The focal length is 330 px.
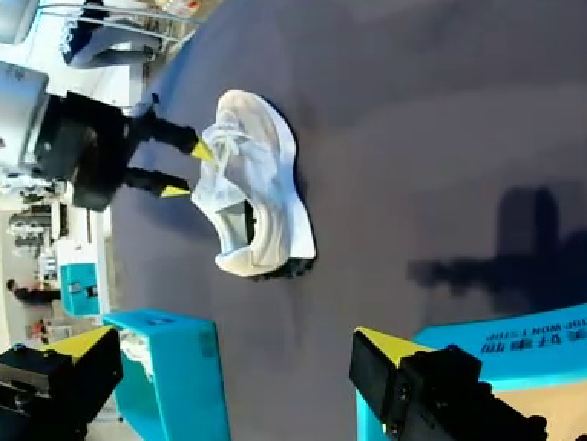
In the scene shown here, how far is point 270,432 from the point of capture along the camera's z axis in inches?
18.87

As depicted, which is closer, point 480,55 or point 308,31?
point 480,55

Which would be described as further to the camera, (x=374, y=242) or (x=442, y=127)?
(x=374, y=242)

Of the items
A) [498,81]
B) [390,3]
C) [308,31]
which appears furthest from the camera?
[308,31]

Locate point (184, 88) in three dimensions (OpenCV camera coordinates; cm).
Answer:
(-24.2, -30.7, 67.0)

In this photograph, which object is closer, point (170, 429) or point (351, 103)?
point (351, 103)

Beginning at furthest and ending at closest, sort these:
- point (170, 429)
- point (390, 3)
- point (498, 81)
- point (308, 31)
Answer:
point (170, 429) > point (308, 31) > point (390, 3) > point (498, 81)

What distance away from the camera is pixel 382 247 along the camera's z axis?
0.359 metres

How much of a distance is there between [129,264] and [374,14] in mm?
950

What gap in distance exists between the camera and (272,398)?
18.82 inches

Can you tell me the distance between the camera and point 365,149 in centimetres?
37.2

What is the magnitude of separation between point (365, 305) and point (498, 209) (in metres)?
0.189

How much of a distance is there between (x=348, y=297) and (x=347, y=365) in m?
0.090

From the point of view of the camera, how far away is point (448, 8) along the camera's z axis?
279mm

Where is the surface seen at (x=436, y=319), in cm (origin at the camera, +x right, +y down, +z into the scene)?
(15.5, 10.4, 31.2)

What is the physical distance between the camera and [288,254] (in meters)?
0.407

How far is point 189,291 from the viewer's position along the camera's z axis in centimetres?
65.7

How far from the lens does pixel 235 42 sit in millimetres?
538

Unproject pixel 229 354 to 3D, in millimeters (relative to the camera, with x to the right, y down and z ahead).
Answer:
(-112, 250, 558)

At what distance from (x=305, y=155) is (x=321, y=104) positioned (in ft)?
0.237

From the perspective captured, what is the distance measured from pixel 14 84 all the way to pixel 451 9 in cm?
43.8

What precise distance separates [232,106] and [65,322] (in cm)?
807.1

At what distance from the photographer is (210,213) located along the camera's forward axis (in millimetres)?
426
